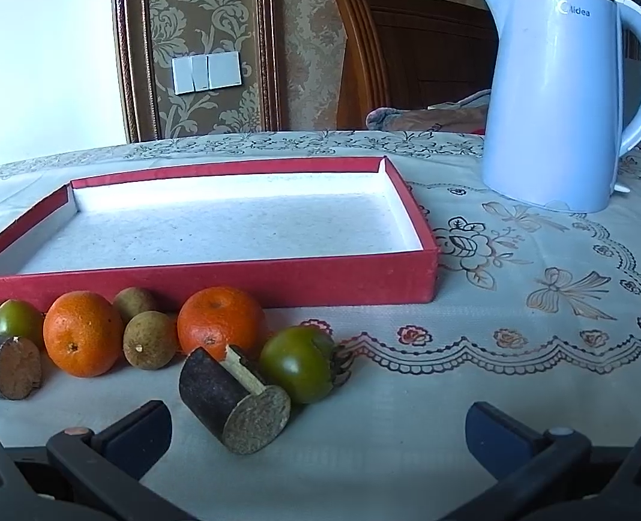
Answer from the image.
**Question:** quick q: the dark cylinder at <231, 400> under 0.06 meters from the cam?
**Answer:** No

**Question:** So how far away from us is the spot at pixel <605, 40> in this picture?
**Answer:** About 32.6 centimeters

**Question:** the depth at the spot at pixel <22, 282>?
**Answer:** About 22.9 centimeters

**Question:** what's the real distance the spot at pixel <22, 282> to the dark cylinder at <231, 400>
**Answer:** About 17.3 centimeters

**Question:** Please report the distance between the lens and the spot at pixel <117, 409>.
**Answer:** About 18.2 centimeters

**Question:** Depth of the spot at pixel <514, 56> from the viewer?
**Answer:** About 37.8 centimeters

